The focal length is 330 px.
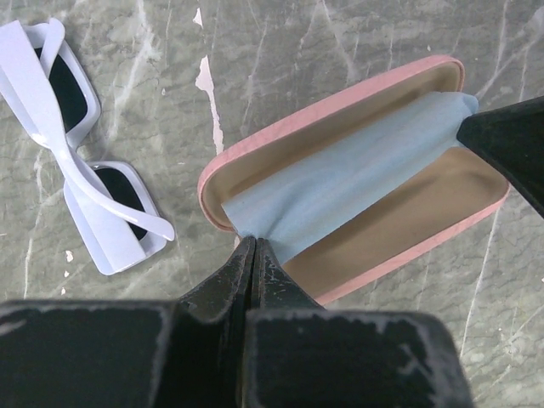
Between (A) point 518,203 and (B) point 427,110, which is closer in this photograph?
(B) point 427,110

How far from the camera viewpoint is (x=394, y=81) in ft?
0.546

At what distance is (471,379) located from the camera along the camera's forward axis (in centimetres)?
23.1

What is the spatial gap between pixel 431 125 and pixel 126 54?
0.584ft

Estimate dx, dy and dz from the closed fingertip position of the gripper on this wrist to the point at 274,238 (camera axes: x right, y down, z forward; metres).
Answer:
(0.000, -0.004, 0.003)

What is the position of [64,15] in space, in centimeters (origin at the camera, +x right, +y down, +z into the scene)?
(-12.3, -11.3, 19.5)

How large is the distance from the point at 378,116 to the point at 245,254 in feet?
0.371

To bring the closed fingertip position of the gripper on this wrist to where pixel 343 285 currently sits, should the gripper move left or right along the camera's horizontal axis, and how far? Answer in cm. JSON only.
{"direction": "right", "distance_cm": 3.4}

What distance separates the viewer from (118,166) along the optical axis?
0.196m

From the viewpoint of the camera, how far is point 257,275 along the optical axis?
0.323 ft

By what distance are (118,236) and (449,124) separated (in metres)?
0.181

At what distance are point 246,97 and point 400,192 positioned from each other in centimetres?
10.9

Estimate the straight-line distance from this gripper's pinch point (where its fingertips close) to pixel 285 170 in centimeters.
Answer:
4.2

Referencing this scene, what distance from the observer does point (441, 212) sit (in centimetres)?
16.9

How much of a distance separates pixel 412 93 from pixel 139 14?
0.167 metres

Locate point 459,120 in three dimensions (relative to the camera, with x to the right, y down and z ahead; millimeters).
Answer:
(90, -41, 158)

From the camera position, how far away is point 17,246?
19.7cm

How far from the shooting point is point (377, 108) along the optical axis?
177mm

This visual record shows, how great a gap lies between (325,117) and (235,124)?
0.067 meters

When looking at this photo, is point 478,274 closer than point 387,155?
No

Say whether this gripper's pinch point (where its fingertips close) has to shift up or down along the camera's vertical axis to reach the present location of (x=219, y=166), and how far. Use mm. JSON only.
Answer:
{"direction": "up", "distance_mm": 38}

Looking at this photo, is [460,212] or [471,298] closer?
[460,212]

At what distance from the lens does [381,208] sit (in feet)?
0.581

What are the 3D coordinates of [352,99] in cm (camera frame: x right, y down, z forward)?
(4.0, -5.3, 16.4)

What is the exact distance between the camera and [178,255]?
0.680ft

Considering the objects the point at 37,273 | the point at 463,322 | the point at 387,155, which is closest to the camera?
the point at 387,155

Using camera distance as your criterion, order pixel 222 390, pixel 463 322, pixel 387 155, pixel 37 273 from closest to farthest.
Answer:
1. pixel 222 390
2. pixel 387 155
3. pixel 37 273
4. pixel 463 322
